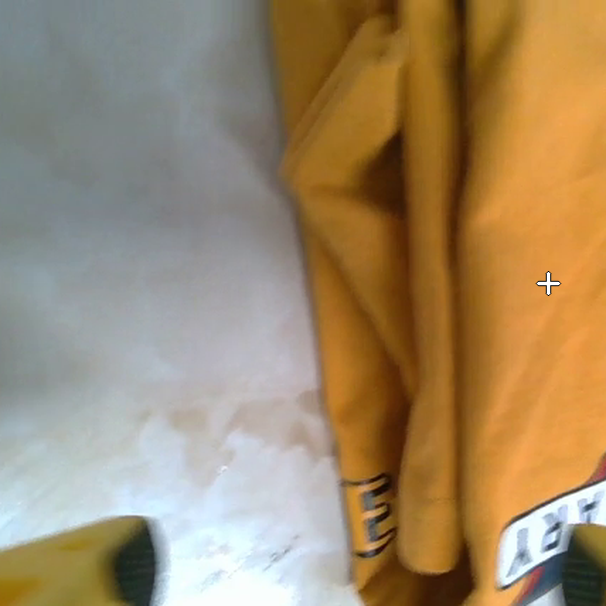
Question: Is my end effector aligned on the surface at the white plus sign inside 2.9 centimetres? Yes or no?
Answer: no

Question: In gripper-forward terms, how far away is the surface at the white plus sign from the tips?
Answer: 6.1 centimetres

